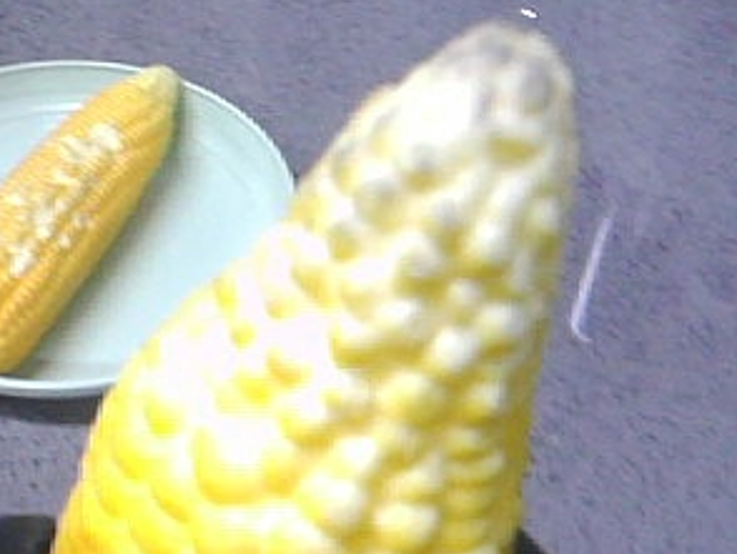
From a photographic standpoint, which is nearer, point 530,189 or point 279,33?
point 530,189

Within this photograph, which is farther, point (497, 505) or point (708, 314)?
point (708, 314)

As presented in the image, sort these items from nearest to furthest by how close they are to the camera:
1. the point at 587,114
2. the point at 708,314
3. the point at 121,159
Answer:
the point at 121,159, the point at 708,314, the point at 587,114

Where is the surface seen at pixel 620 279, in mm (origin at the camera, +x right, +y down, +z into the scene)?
(107, 1, 544)

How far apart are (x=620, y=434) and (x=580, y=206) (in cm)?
12.7

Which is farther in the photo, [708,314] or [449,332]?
[708,314]

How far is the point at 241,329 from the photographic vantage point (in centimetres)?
9.6

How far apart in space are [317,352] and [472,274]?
1.3cm

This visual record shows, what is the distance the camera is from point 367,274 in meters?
0.090

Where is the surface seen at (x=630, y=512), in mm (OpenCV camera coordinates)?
(94, 86, 462)

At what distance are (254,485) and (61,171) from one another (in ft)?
1.328

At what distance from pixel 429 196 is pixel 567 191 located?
0.012 m

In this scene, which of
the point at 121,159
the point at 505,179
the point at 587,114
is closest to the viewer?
the point at 505,179

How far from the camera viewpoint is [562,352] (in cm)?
51.1

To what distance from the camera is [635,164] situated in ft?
1.958

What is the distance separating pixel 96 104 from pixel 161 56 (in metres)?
0.109

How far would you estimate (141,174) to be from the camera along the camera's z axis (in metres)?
0.507

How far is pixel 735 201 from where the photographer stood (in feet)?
1.924

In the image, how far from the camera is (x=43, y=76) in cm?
55.9

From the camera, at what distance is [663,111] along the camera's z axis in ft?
2.057

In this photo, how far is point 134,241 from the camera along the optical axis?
0.510 meters

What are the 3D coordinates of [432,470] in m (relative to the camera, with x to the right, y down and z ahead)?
(0.005, 0.015, 0.094)

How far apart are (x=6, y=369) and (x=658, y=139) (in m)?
0.331
